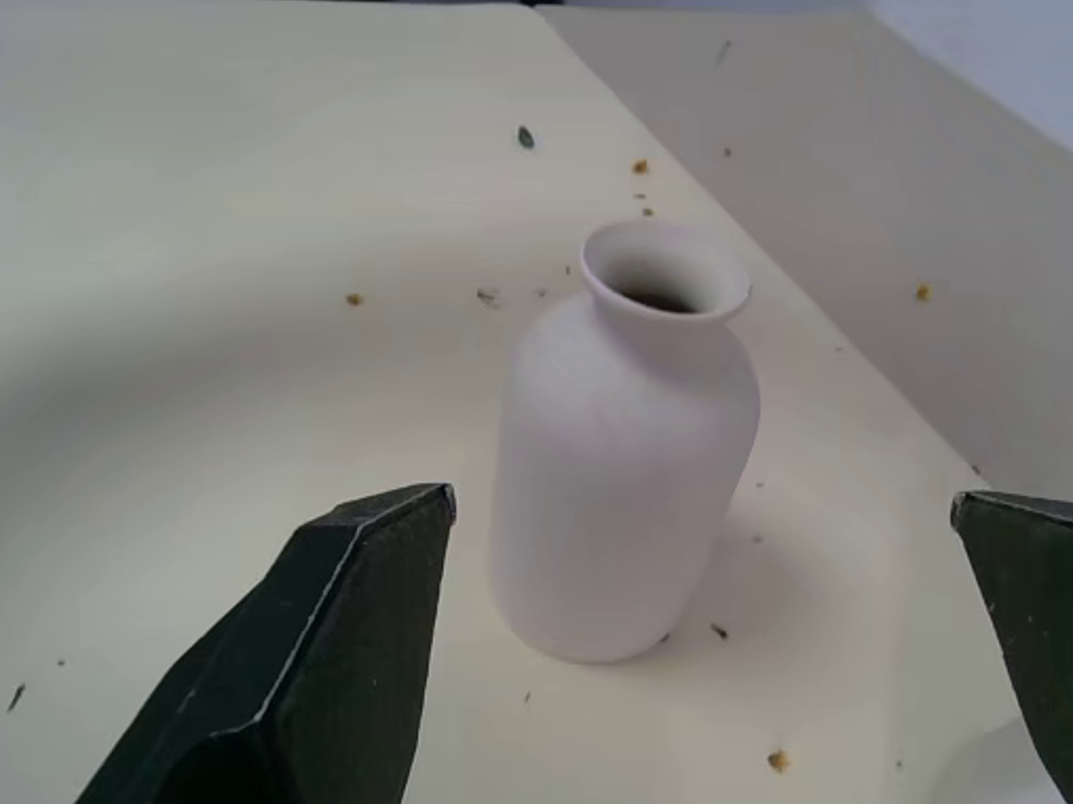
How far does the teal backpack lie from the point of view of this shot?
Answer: I can't answer that: there isn't a teal backpack in the photo.
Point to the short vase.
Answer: 622,473
